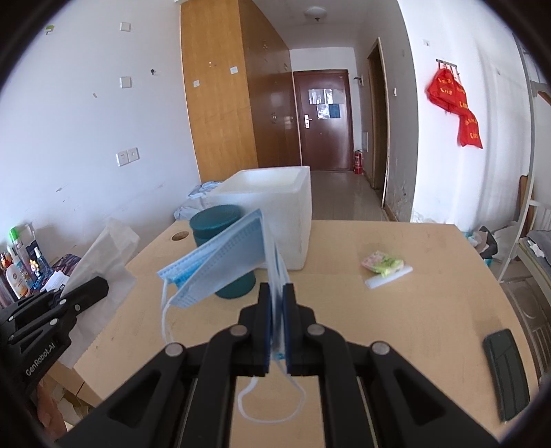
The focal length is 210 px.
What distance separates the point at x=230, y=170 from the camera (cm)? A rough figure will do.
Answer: Its depth is about 174 cm.
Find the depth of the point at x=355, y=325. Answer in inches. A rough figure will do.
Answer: I'd estimate 11 in.
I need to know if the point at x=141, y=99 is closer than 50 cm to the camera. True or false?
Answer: false
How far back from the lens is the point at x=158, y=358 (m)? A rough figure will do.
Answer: Close to 0.06 m.
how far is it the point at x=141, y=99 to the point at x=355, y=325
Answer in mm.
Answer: It comes to 1656 mm.
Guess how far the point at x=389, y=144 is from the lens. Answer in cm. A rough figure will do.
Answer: It's roughly 187 cm from the lens.
